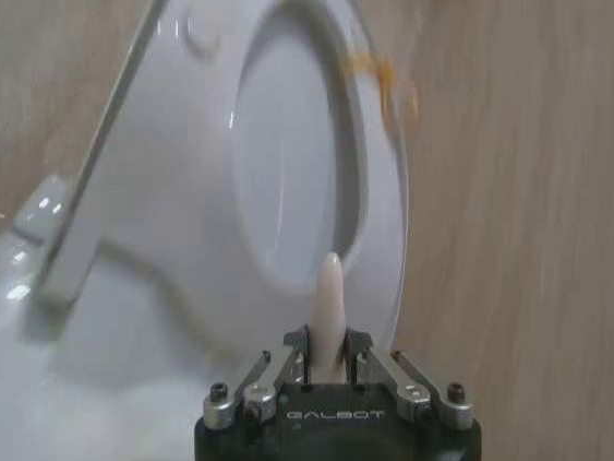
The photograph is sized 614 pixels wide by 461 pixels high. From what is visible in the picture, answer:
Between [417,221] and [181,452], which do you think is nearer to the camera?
[181,452]

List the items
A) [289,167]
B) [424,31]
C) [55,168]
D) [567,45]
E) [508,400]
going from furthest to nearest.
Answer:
[424,31] > [567,45] > [508,400] > [55,168] > [289,167]

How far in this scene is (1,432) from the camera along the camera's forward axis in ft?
0.77

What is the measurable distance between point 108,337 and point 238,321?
120mm

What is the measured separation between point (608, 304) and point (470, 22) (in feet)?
2.25

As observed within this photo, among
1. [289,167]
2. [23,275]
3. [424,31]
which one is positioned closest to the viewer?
[23,275]

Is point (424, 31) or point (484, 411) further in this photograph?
point (424, 31)

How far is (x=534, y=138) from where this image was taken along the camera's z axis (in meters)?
0.74

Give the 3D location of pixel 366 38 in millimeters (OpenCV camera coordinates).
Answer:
(96, -231, 566)

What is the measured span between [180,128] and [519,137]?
74.9cm

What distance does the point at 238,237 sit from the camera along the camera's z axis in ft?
1.13

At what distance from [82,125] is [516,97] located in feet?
2.91

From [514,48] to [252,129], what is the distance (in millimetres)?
752

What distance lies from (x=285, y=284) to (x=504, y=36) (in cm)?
83.9

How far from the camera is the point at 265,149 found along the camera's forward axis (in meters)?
0.45

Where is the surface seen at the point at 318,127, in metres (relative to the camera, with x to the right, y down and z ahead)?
(0.017, -0.114, 0.519)

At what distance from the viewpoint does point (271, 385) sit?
12.7 cm

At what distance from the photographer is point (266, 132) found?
17.86 inches

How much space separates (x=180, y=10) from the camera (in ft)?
1.04

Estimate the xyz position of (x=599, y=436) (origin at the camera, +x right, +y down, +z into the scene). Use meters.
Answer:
(0.432, 0.228, 0.508)

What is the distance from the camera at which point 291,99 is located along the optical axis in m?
0.49

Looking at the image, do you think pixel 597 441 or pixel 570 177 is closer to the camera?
pixel 597 441

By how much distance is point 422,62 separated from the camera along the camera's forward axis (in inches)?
42.68
